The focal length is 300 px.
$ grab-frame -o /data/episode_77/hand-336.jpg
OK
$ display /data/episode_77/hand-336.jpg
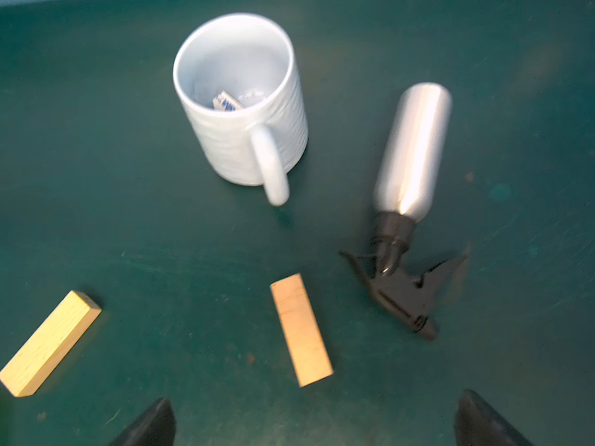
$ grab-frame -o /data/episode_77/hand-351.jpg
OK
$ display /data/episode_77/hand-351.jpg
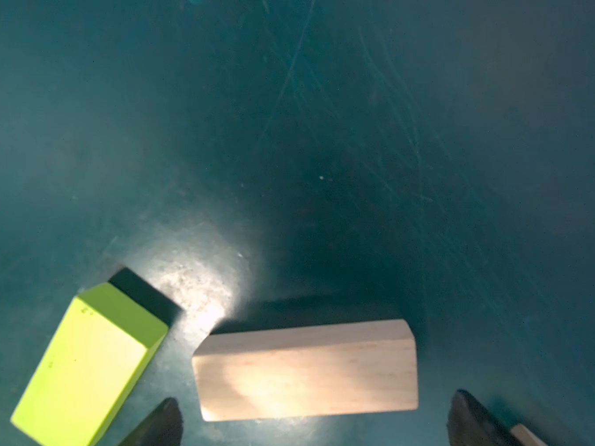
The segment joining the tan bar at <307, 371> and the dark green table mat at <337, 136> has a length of 2.9 in.
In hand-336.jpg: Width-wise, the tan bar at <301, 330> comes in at 1.0 in.
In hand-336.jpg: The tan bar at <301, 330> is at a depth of 8.9 in.
